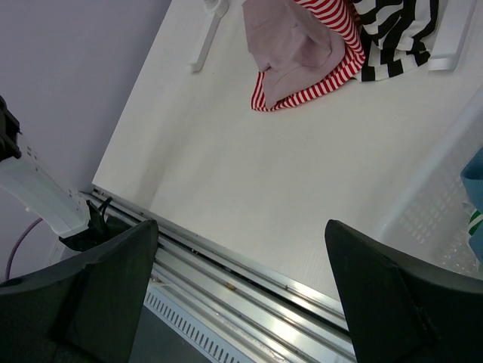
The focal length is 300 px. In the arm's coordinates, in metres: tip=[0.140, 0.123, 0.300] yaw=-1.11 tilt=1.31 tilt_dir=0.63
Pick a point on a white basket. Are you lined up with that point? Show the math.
White basket: at (425, 226)
Going straight down, the gripper lands at: (368, 271)
Gap right in the image: about 0.075 m
Gap up in the image: about 0.039 m
Image right, in the arm's axes = (cos(yaw), sin(yaw)) = (cos(-1.11), sin(-1.11)) = (0.445, -0.896)
Image up, in the arm's axes = (-sin(yaw), cos(yaw)) = (0.896, 0.445)
Move = gap right * image right + gap up * image up = 0.075 * (0.445, -0.896) + 0.039 * (0.896, 0.445) = (0.068, -0.050) m
New position = tip + move = (0.140, 0.123) + (0.068, -0.050) = (0.208, 0.073) m
Length of the move = sqrt(0.068^2 + (-0.050)^2) = 0.084 m
Lined up (within 0.02 m)? 0.084 >= 0.02, so no
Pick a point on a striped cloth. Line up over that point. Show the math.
Striped cloth: at (333, 13)
Going straight down, the gripper lands at: (368, 271)
Gap right in the image: about 0.036 m (measured in the arm's xy plane; from this camera angle, the point appears left of the landing spot)
Gap up in the image: about 0.293 m
Image right, in the arm's axes = (cos(yaw), sin(yaw)) = (cos(-1.11), sin(-1.11)) = (0.445, -0.896)
Image up, in the arm's axes = (-sin(yaw), cos(yaw)) = (0.896, 0.445)
Move = gap right * image right + gap up * image up = 0.036 * (0.445, -0.896) + 0.293 * (0.896, 0.445) = (0.279, 0.098) m
New position = tip + move = (0.140, 0.123) + (0.279, 0.098) = (0.419, 0.221) m
Length of the move = sqrt(0.279^2 + 0.098^2) = 0.296 m
Lined up to begin with (within 0.02 m)? 0.296 >= 0.02, so no
